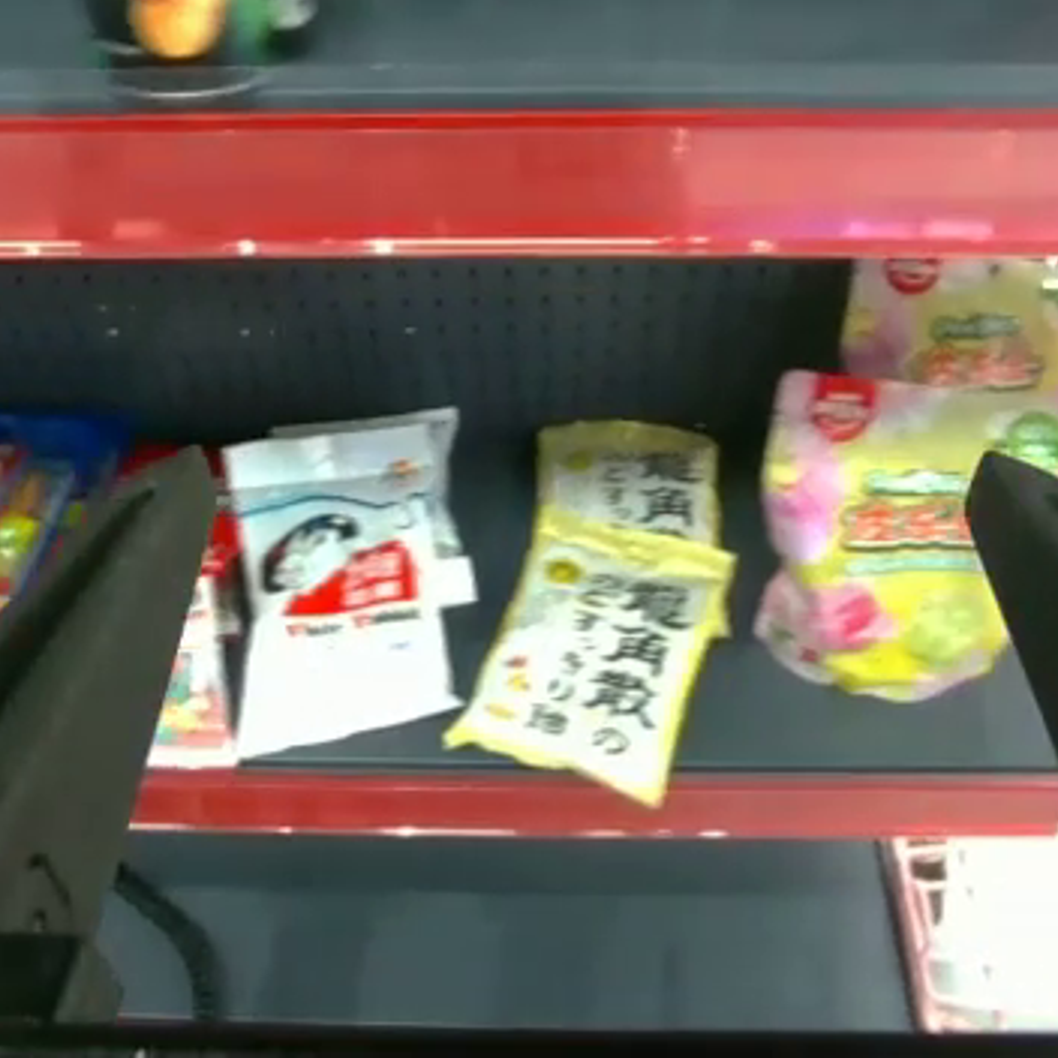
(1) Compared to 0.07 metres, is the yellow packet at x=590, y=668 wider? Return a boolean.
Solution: True
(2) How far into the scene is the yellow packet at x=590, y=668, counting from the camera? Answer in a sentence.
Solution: From where the picture was taken, the yellow packet at x=590, y=668 is about 0.617 metres away.
